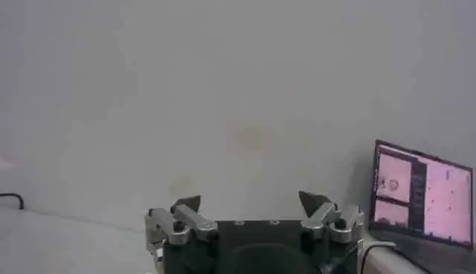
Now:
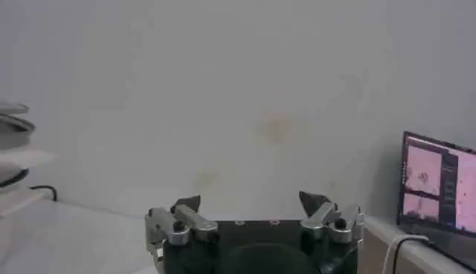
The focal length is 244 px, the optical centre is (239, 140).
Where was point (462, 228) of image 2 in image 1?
[430, 234]
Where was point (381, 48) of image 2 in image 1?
[355, 58]
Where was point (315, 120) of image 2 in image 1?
[291, 128]
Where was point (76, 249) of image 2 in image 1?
[38, 260]
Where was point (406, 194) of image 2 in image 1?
[377, 201]
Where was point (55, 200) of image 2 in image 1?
[21, 209]
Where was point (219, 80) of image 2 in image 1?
[195, 88]
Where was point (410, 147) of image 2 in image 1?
[381, 155]
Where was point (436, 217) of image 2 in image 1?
[405, 224]
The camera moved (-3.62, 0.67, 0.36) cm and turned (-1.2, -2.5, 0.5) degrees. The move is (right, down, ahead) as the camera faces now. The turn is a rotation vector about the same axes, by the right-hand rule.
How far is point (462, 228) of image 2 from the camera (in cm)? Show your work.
Same point in image 1: (430, 234)
Lens distortion: small
Without the rotation = (430, 234) rotated by (1.2, 2.5, -0.5) degrees = (447, 230)
Shift in x = 447 − 462 = -15 px
Pixels from centre = 447 − 239 = 208 px
Depth = (focal length × move right − pixels from centre × move ahead) / shift = (244 × (-3.62) − 208 × 0.36) / (-15) = (-883.28 − 74.88) / (-15) = -958.16 / (-15) = 63.9 cm
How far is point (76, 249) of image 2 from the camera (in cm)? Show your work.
Same point in image 1: (38, 260)
Lens distortion: small
Without the rotation = (38, 260) rotated by (1.2, 2.5, -0.5) degrees = (58, 251)
Shift in x = 58 − 76 = -18 px
Pixels from centre = 58 − 239 = -181 px
Depth = (focal length × move right − pixels from centre × move ahead) / shift = (244 × (-3.62) − (-181) × 0.36) / (-18) = (-883.28 − (-65.16)) / (-18) = -818.12 / (-18) = 45.5 cm
